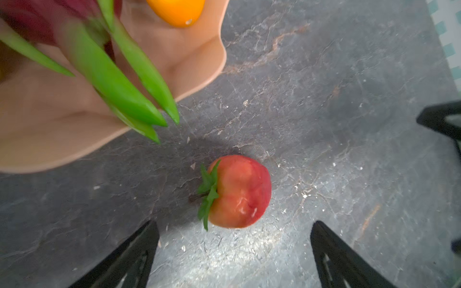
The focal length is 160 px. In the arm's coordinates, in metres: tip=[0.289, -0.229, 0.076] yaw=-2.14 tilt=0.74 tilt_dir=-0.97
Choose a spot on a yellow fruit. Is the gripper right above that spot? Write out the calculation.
Yellow fruit: at (180, 12)
Going straight down, the gripper lands at: (219, 221)
Error right in the picture: about -0.036 m
Error up in the picture: about 0.137 m
Picture right, in the arm's axes = (cos(yaw), sin(yaw)) = (cos(-2.14), sin(-2.14)) = (-0.539, -0.842)
Picture up, in the arm's axes = (-sin(yaw), cos(yaw)) = (0.842, -0.539)
Move = error right * picture right + error up * picture up = -0.036 * (-0.539, -0.842) + 0.137 * (0.842, -0.539) = (0.135, -0.044) m
Goal = tip + move = (0.289, -0.229) + (0.135, -0.044) = (0.424, -0.273) m
Length of the move = sqrt(0.135^2 + (-0.044)^2) = 0.142 m
Lined up (within 0.02 m)? 0.142 >= 0.02, so no
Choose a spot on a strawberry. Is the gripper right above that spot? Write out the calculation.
Strawberry: at (237, 185)
Going straight down, the gripper lands at: (219, 221)
Error right in the picture: about 0.012 m
Error up in the picture: about 0.023 m
Picture right, in the arm's axes = (cos(yaw), sin(yaw)) = (cos(-2.14), sin(-2.14)) = (-0.539, -0.842)
Picture up, in the arm's axes = (-sin(yaw), cos(yaw)) = (0.842, -0.539)
Move = error right * picture right + error up * picture up = 0.012 * (-0.539, -0.842) + 0.023 * (0.842, -0.539) = (0.013, -0.023) m
Goal = tip + move = (0.289, -0.229) + (0.013, -0.023) = (0.302, -0.252) m
Length of the move = sqrt(0.013^2 + (-0.023)^2) = 0.026 m
Lined up (within 0.02 m)? 0.026 >= 0.02, so no
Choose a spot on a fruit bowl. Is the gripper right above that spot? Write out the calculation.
Fruit bowl: at (58, 122)
Going straight down, the gripper lands at: (219, 221)
Error right in the picture: about -0.099 m
Error up in the picture: about 0.060 m
Picture right, in the arm's axes = (cos(yaw), sin(yaw)) = (cos(-2.14), sin(-2.14)) = (-0.539, -0.842)
Picture up, in the arm's axes = (-sin(yaw), cos(yaw)) = (0.842, -0.539)
Move = error right * picture right + error up * picture up = -0.099 * (-0.539, -0.842) + 0.060 * (0.842, -0.539) = (0.104, 0.051) m
Goal = tip + move = (0.289, -0.229) + (0.104, 0.051) = (0.393, -0.178) m
Length of the move = sqrt(0.104^2 + 0.051^2) = 0.116 m
Lined up (within 0.02 m)? 0.116 >= 0.02, so no
